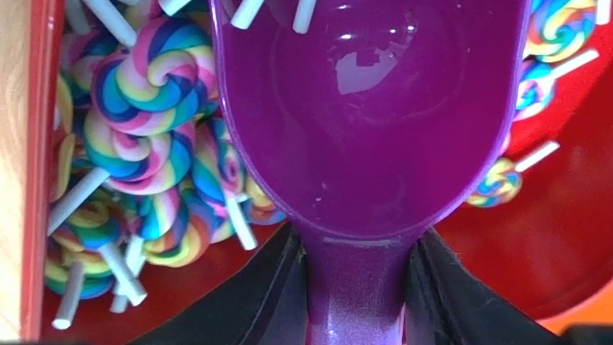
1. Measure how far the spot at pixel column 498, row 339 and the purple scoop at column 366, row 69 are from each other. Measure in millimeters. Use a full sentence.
As the crow flies, the spot at pixel column 498, row 339 to the purple scoop at column 366, row 69 is 55 mm.
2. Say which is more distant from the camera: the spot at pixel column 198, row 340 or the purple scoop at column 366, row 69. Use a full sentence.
In this photo, of the spot at pixel column 198, row 340 and the purple scoop at column 366, row 69, the more distant one is the purple scoop at column 366, row 69.
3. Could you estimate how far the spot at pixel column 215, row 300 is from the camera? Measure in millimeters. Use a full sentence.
Seen from the camera, the spot at pixel column 215, row 300 lies at a depth of 96 mm.
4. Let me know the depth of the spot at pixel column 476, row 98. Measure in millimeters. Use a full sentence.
Looking through the camera, the spot at pixel column 476, row 98 is about 107 mm away.
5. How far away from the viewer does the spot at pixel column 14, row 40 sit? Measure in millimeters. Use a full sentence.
From the look of it, the spot at pixel column 14, row 40 is 157 mm from the camera.
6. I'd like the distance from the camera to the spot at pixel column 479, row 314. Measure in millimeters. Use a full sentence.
From the look of it, the spot at pixel column 479, row 314 is 85 mm from the camera.
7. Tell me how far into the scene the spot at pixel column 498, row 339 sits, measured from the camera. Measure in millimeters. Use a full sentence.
The depth of the spot at pixel column 498, row 339 is 74 mm.
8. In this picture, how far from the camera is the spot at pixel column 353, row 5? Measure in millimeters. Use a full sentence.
In camera coordinates, the spot at pixel column 353, row 5 has a depth of 109 mm.
